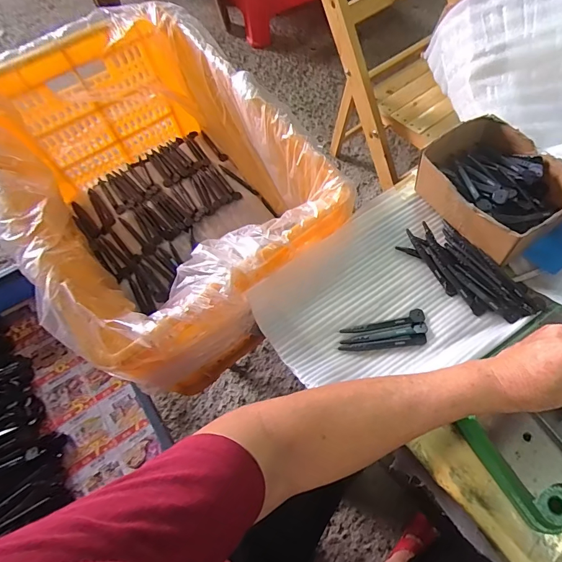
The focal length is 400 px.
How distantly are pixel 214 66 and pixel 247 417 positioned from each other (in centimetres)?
51.9

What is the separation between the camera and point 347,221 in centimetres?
49.5

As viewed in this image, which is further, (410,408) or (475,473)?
(475,473)

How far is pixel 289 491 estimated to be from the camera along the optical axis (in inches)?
11.72

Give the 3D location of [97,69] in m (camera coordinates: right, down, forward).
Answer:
(-0.288, -0.342, 0.706)

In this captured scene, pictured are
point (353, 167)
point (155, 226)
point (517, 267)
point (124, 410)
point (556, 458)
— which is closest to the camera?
point (556, 458)

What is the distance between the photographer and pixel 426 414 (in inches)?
11.56

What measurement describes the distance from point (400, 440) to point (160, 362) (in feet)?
0.91

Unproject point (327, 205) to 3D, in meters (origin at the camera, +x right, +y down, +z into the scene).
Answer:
(0.060, -0.091, 0.479)

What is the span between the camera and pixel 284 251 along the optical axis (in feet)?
1.58

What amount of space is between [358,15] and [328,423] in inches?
34.18

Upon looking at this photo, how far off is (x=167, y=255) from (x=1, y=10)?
1620 millimetres

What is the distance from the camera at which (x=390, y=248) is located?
0.48 metres

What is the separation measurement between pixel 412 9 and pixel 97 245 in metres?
1.46

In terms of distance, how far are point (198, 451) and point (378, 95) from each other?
929 mm

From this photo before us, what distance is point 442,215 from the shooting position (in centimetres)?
48.8

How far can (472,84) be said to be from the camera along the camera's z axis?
503mm

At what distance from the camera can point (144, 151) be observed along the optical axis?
2.775ft

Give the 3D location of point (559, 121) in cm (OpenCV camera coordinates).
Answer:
(35.3, -20.2, 45.8)

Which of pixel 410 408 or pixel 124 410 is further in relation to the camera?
pixel 124 410

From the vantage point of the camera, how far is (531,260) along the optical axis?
1.489 feet

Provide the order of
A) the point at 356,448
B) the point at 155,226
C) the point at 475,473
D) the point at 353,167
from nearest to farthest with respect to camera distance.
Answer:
the point at 356,448
the point at 475,473
the point at 155,226
the point at 353,167
